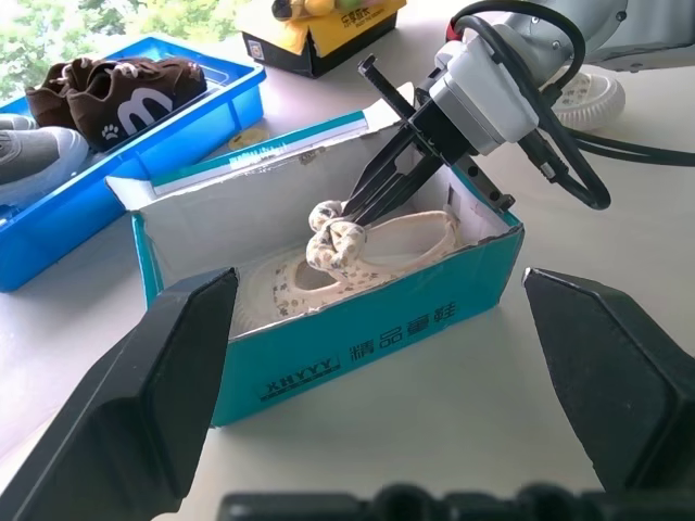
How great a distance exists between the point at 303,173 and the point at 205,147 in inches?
7.31

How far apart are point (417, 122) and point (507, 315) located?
0.492ft

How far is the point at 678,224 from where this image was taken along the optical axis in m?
0.332

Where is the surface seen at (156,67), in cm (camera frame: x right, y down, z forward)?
(-19.4, -20.0, 43.6)

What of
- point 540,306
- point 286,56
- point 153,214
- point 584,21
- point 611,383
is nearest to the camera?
point 611,383

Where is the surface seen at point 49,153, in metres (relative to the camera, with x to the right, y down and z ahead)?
(-0.269, -0.099, 0.384)

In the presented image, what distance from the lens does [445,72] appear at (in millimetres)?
220

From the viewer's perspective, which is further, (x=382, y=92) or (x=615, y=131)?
(x=615, y=131)

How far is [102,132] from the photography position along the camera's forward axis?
41.6 cm

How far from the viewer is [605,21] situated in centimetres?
22.0

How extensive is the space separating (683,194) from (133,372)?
43.0 centimetres

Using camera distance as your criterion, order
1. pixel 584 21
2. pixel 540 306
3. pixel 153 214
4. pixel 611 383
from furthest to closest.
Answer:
1. pixel 153 214
2. pixel 584 21
3. pixel 540 306
4. pixel 611 383

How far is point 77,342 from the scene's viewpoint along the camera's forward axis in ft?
1.100

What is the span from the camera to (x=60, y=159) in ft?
1.286

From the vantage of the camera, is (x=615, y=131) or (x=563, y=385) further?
(x=615, y=131)

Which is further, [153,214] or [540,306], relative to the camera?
[153,214]

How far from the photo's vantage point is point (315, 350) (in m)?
0.246

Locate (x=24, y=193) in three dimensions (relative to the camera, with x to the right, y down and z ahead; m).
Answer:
(-0.279, -0.059, 0.367)

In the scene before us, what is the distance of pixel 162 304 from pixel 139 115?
422 millimetres

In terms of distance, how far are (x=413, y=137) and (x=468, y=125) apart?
0.036 metres

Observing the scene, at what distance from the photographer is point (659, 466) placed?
0.063 metres

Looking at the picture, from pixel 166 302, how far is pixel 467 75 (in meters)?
0.187

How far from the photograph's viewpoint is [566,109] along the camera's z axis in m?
0.401
